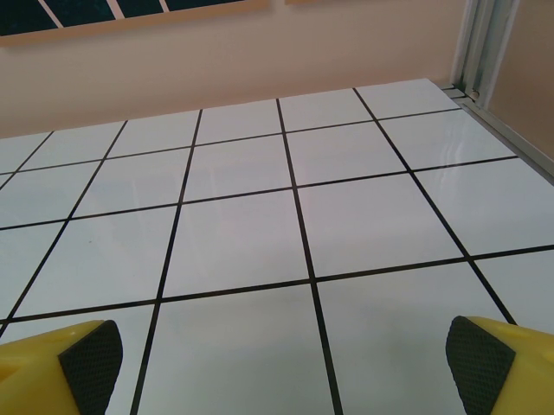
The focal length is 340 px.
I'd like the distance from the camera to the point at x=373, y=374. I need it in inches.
Looks like 6.7in.

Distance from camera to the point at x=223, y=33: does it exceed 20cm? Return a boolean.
true

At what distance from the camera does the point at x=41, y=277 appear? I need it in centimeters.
24.8cm from the camera.

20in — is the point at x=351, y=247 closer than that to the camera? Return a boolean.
true

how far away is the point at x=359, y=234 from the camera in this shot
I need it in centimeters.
I'd estimate 24.5cm.

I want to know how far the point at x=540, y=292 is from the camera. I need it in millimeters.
194mm.

